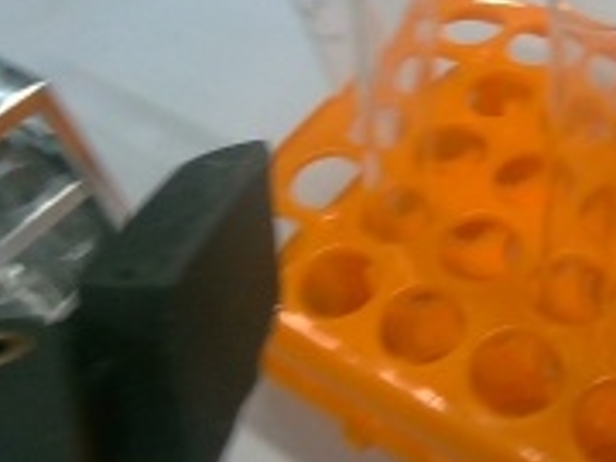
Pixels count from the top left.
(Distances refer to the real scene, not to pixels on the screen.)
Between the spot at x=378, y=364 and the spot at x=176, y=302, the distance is 8.5 cm.
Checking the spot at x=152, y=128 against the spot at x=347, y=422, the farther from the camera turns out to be the spot at x=152, y=128.
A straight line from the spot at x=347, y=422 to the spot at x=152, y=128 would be 16.3 cm long.
